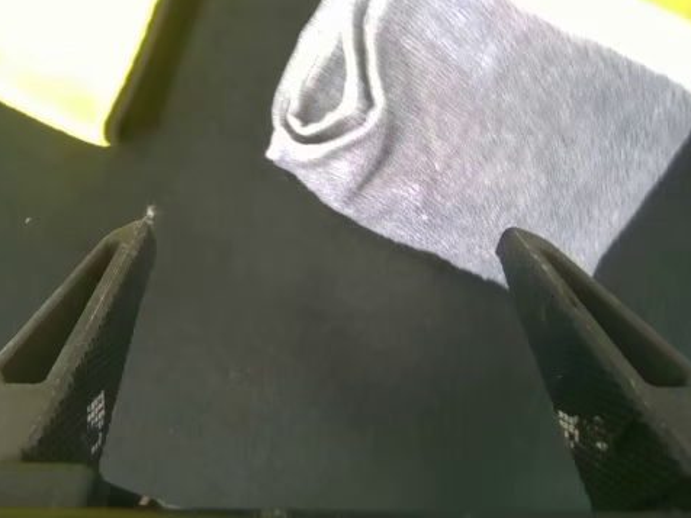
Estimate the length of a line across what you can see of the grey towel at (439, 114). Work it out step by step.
Physical size ≈ 15.8 cm
Endpoints: (298, 44), (635, 211)
Size in pixels = √((635 − 298)² + (211 − 44)²) = 376 px
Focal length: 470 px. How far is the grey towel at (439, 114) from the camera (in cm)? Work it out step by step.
Distance from the camera = focal length × physical size / size in pixels = 470 × 15.8 / 376 = 19.8 cm
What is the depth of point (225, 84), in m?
0.241
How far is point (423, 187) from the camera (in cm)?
20.0
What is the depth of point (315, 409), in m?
0.282
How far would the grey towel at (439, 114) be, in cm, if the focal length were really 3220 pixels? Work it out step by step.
Distance from the camera = focal length × physical size / size in pixels = 3220 × 15.8 / 376 = 135.3 cm
